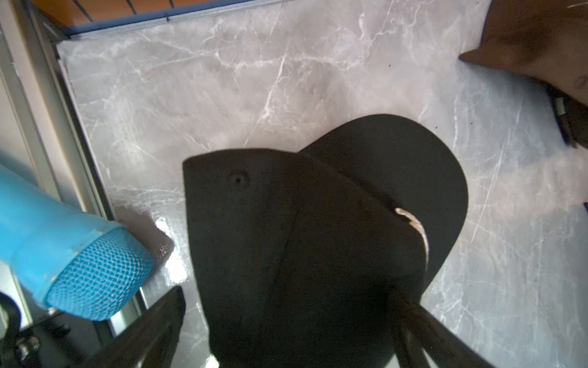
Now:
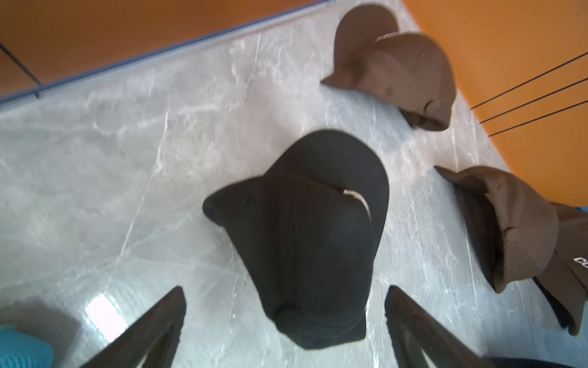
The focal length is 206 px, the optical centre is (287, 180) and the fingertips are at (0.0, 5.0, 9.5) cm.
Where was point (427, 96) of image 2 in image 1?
out of view
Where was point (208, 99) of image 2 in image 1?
[328, 51]
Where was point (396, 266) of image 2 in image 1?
[499, 310]
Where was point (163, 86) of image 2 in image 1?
[286, 26]
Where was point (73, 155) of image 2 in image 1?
[194, 80]
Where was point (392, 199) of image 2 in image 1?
[515, 228]
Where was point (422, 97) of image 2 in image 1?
out of view
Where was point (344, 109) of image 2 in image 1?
[480, 97]
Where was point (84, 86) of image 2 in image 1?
[211, 12]
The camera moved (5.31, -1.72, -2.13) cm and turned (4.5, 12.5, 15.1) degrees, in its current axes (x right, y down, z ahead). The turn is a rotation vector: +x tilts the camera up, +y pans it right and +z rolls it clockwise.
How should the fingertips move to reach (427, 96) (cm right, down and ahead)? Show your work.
In image 1: out of view, so can't triangulate
Depth ≈ 23.9 cm
Right of the camera ≈ 16.2 cm
Down from the camera ≈ -9.1 cm
Offset = (right, down, depth) − fingertips = (16.2, -9.1, 23.9) − (0.0, 5.0, 9.5) = (16.2, -14.1, 14.4) cm
Between the fingers? no
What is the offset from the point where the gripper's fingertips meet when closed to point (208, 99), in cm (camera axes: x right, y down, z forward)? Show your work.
In image 1: (328, 51)
Lens distortion: small
Corrected for the turn = (328, 51) rotated by (-4.5, -12.5, -15.1) degrees = (251, 72)
Shift in x = 251 − 208 = 43 px
Pixels from centre = 251 − 287 = -36 px
Depth = (focal length × move right − pixels from centre × move ahead) / shift = (206 × 5.31 − (-36) × (-2.13)) / 43 = (1093.86 − 76.68) / 43 = 1017.18 / 43 = 23.7 cm
Right of the camera ≈ -9.1 cm
Down from the camera ≈ -8.7 cm
Offset = (right, down, depth) − fingertips = (-9.1, -8.7, 23.7) − (0.0, 5.0, 9.5) = (-9.1, -13.7, 14.2) cm
Between the fingers? no
